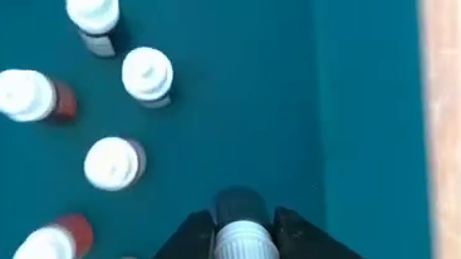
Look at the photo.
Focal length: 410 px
1. How wide do my fingers need to spread to hold the bottle at pixel <148, 76>?
0.7 in
2. depth from camera for the bottle at pixel <148, 76>
5.5 in
